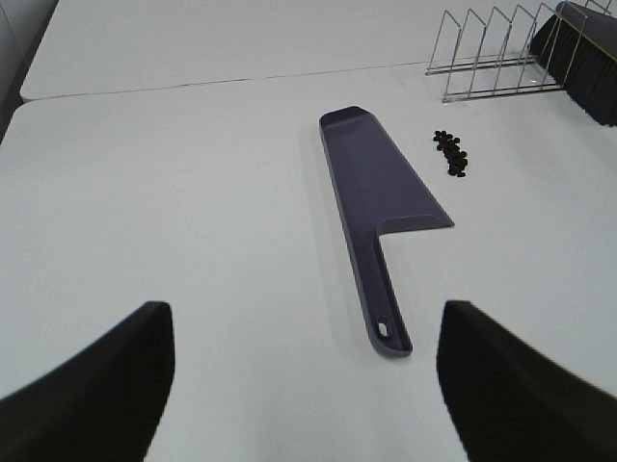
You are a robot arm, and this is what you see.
The extra depth of the surface at (270, 126) over the surface at (460, 426) is 471 mm.
The camera sees the surface at (455, 432) at a depth of 338 mm.
From where the picture was taken, the surface at (530, 257) is about 441 mm away.
